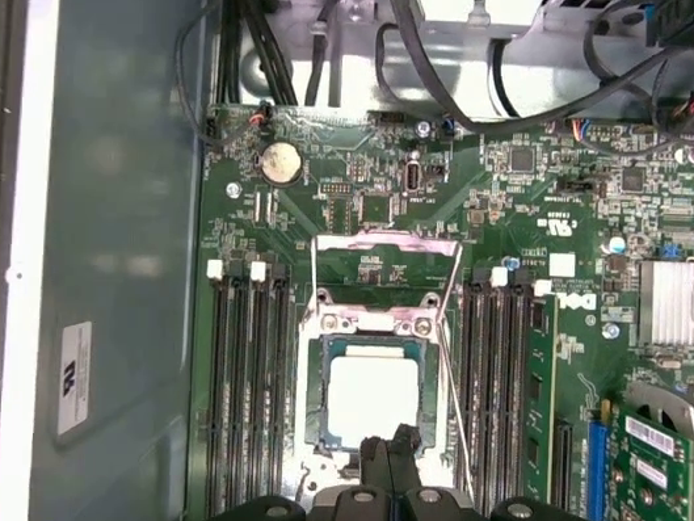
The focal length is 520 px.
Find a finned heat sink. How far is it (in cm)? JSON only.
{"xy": [690, 303], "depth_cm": 25.8}
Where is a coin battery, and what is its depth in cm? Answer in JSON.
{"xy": [280, 164], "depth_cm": 25.9}
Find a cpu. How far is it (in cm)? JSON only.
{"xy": [371, 402], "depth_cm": 25.4}
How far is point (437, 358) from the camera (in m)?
0.261
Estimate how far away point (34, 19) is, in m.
0.114
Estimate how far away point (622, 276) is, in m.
0.267
